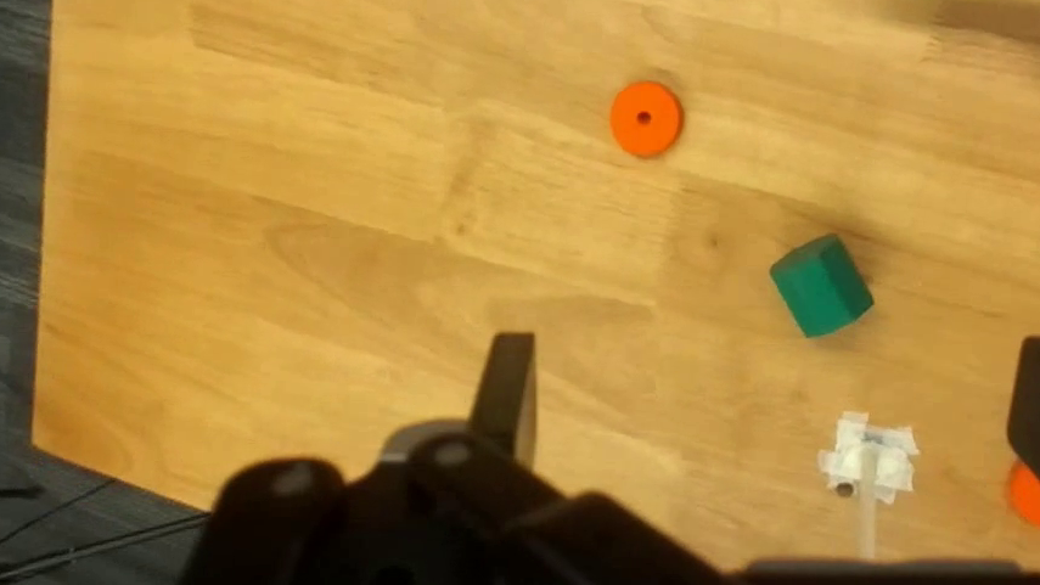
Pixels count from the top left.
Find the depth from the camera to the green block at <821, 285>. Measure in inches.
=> Around 16.5 in
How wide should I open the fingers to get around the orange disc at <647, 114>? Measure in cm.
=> Around 3.6 cm
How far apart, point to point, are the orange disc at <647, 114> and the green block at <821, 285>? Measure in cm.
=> Around 12.3 cm
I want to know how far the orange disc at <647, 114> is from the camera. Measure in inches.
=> Around 17.9 in
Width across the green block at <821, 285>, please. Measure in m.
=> Around 0.037 m
